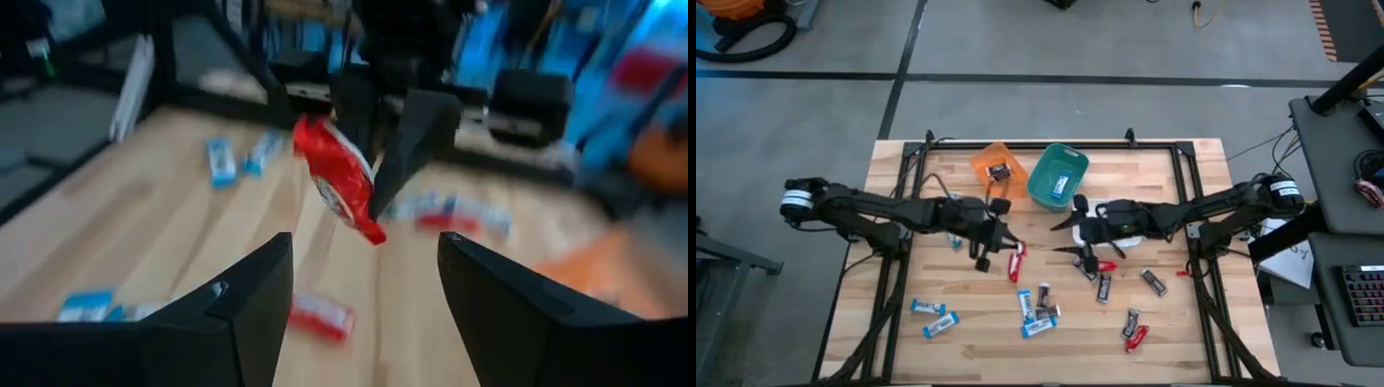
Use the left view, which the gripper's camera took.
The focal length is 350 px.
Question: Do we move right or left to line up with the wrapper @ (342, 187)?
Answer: Left

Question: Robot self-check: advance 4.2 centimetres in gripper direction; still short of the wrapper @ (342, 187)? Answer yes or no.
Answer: Yes

